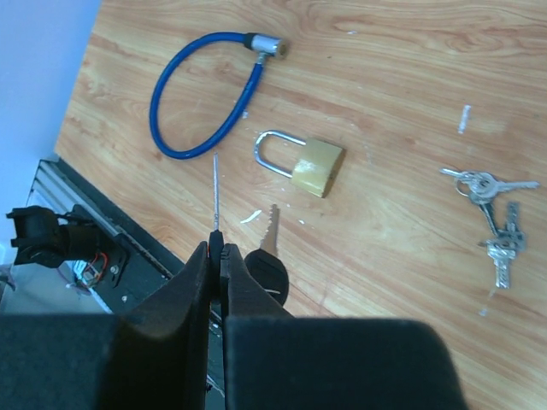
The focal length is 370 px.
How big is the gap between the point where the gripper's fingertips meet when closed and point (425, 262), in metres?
0.266

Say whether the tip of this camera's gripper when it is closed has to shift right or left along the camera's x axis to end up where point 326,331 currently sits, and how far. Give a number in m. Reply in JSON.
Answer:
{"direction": "right", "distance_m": 0.026}

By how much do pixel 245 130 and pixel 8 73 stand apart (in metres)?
0.543

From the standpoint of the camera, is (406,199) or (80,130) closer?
(406,199)

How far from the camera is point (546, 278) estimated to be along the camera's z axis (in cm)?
31.1

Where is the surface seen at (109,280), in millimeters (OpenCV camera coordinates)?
(-280, 130, 603)

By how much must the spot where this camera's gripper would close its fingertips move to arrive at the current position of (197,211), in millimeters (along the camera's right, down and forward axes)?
(-88, -10, 369)

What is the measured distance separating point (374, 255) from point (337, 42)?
243 mm

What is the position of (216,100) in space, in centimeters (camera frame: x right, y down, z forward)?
(-8.2, -14.9, 51.6)

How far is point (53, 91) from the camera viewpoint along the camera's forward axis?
2.437ft

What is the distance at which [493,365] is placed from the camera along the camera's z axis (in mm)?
323

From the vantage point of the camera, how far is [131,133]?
61.7 centimetres

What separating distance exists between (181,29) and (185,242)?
0.339 metres

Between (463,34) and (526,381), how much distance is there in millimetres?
302

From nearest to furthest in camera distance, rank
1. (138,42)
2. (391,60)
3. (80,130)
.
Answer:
(391,60), (138,42), (80,130)

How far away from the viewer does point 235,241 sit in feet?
1.560

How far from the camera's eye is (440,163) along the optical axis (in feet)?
1.174

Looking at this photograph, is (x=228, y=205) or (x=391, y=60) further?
(x=228, y=205)

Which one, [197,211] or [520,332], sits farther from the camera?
[197,211]

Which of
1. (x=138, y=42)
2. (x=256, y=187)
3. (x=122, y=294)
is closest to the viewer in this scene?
(x=256, y=187)

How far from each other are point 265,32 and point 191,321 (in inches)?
18.86

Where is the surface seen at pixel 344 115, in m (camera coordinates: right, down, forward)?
(0.076, -0.098, 0.413)

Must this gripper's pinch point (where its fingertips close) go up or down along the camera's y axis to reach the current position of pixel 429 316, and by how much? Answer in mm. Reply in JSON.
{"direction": "down", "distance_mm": 83}

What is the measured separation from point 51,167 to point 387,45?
0.727m

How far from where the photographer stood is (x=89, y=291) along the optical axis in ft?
2.104

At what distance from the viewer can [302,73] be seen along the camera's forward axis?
44.6cm

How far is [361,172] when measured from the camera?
0.397m
